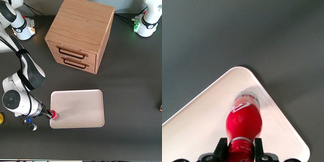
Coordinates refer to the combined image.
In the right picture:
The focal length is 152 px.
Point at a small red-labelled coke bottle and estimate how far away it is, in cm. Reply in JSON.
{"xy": [243, 120], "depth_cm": 17.5}
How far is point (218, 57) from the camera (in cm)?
30.6
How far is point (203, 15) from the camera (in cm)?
29.2
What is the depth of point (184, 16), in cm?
29.5
